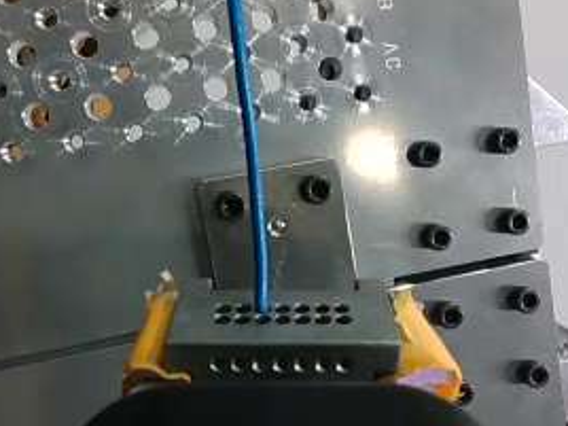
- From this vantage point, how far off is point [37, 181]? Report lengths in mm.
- 211 mm from the camera.
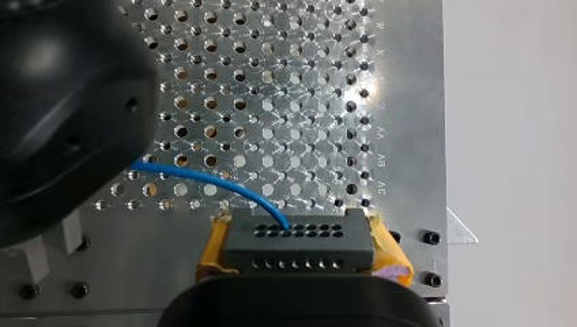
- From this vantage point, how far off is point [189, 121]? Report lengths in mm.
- 282 mm from the camera.
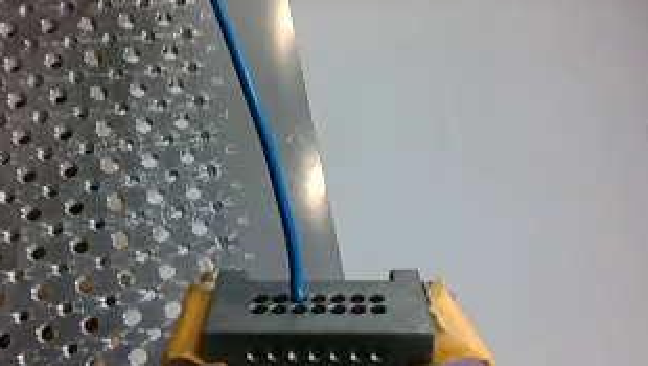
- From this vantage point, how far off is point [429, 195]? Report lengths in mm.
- 1131 mm from the camera.
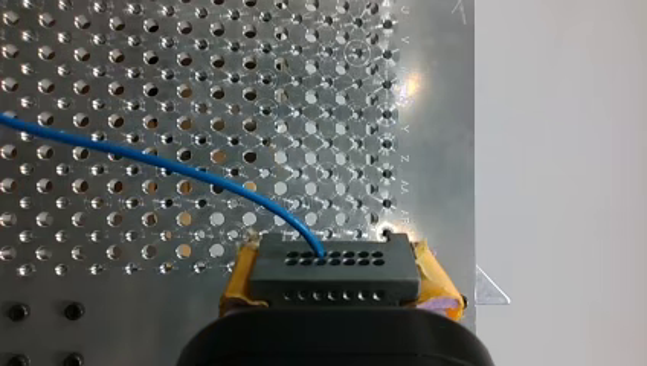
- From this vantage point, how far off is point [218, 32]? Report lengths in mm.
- 294 mm from the camera.
